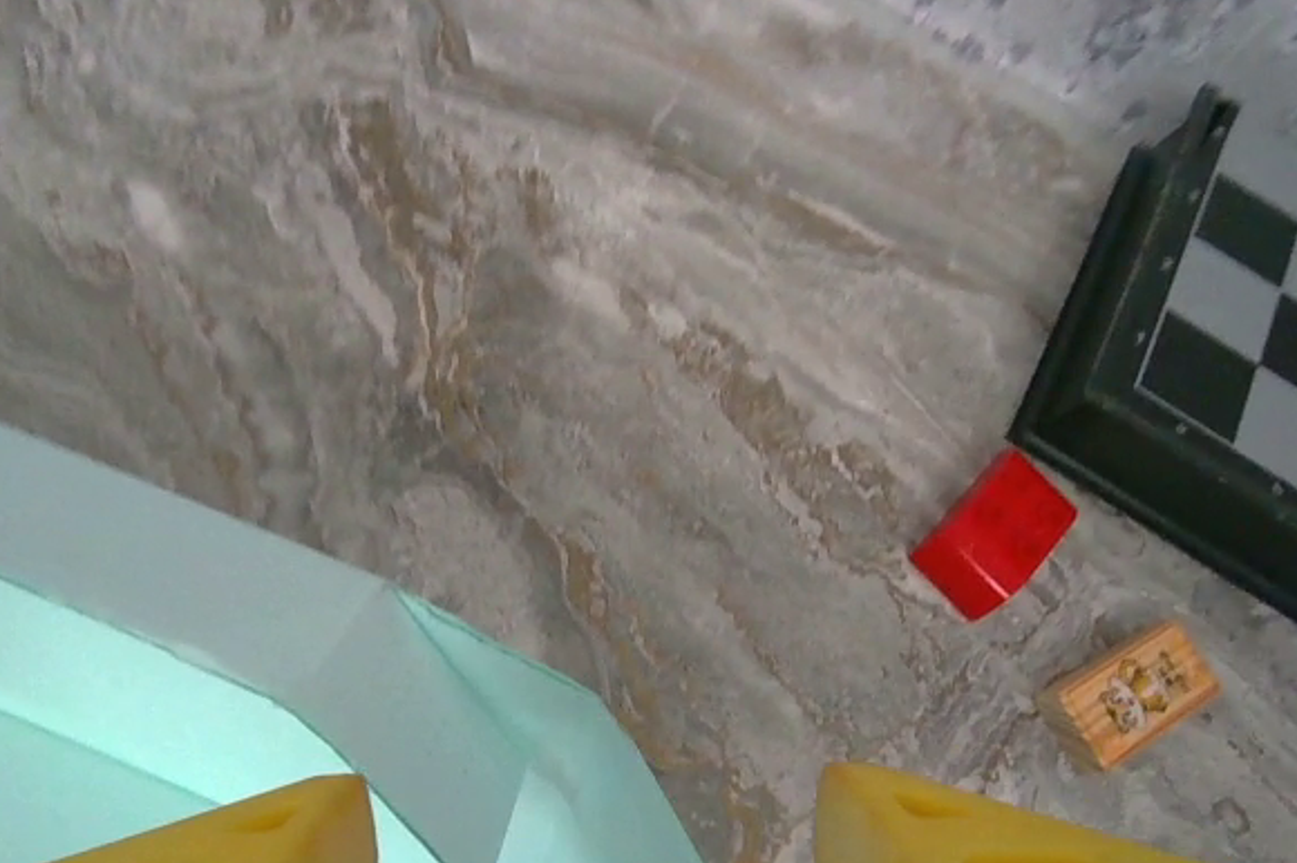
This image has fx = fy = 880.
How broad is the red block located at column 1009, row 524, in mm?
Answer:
~35 millimeters
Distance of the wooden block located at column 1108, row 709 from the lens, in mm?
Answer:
~295 millimeters
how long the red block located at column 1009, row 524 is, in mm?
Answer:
~55 millimeters
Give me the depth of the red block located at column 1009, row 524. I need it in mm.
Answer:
~306 millimeters
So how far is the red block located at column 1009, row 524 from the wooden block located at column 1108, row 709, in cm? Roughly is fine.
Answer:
~7 centimeters
